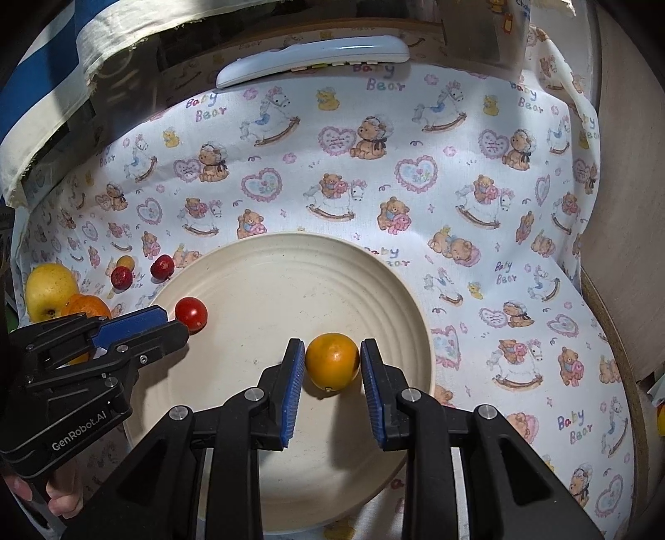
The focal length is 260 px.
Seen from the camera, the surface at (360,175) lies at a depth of 7.7in.
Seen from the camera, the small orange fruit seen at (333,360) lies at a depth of 4.5in.
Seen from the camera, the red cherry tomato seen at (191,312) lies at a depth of 6.2in.
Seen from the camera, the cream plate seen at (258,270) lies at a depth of 7.5in.
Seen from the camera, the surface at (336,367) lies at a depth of 4.5in.
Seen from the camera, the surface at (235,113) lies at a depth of 5.9in.
